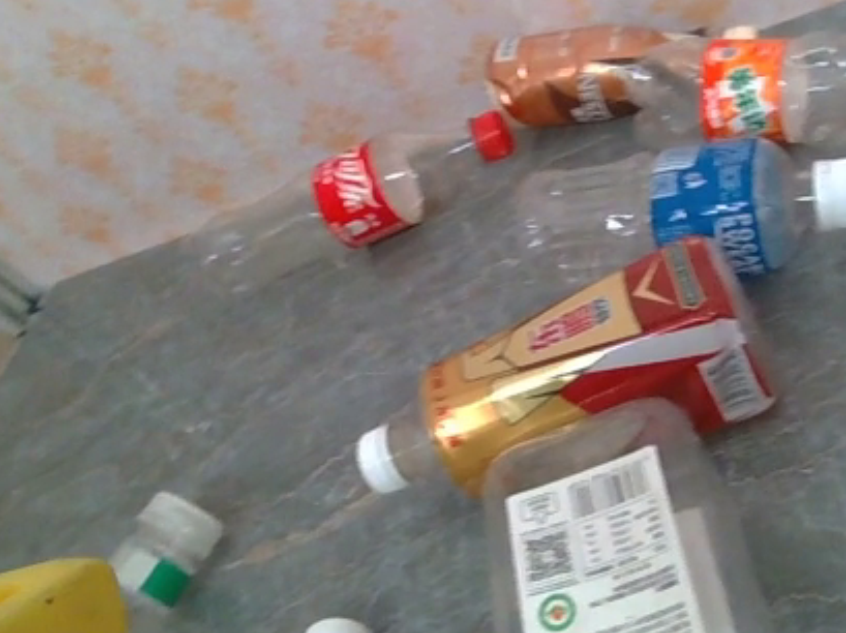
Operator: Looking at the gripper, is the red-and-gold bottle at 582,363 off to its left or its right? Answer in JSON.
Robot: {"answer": "right"}
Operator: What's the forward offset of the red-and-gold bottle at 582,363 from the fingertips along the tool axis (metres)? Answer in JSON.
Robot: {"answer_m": 0.204}
